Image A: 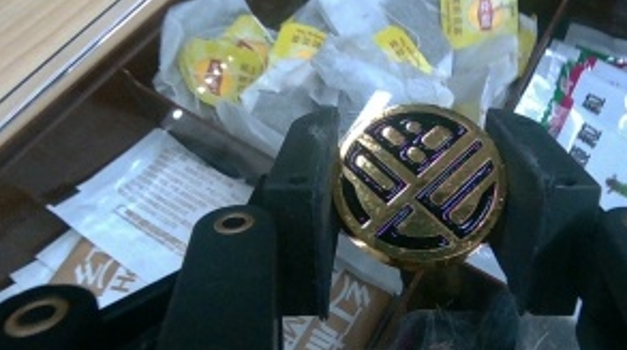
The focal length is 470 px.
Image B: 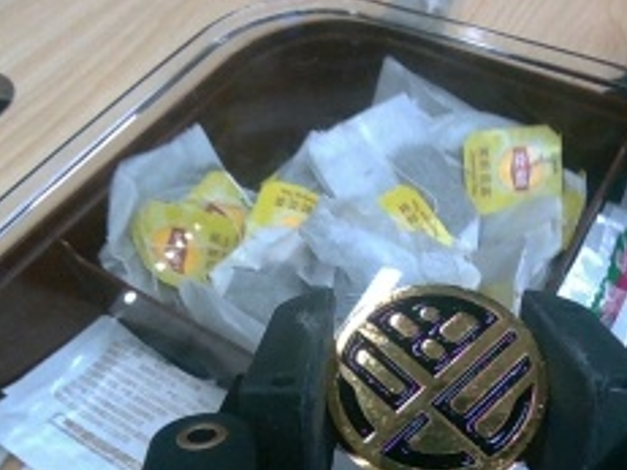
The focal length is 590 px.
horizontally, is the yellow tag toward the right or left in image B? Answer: right
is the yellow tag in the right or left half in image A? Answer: right
